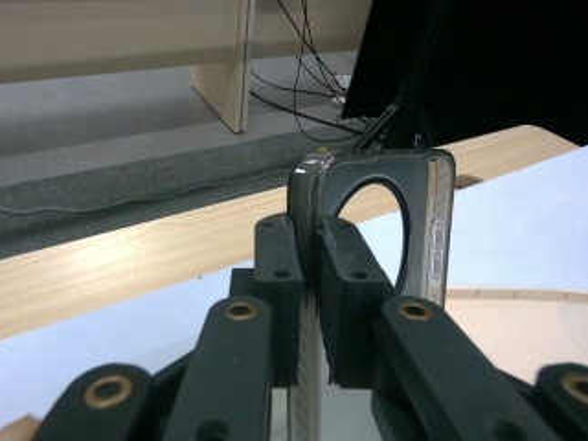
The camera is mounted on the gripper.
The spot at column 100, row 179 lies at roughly 144.4 cm from the camera.
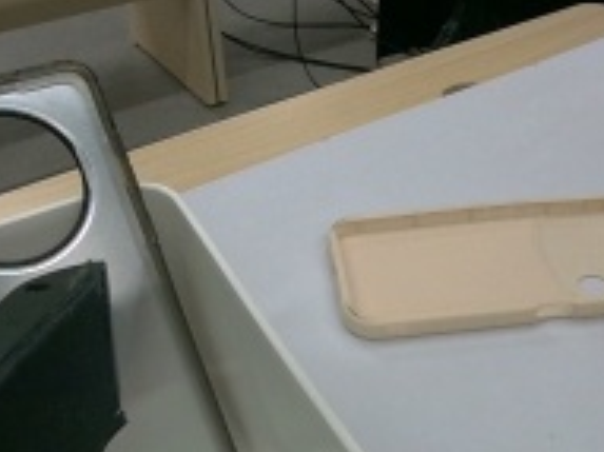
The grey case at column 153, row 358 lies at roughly 25.0 cm from the camera.
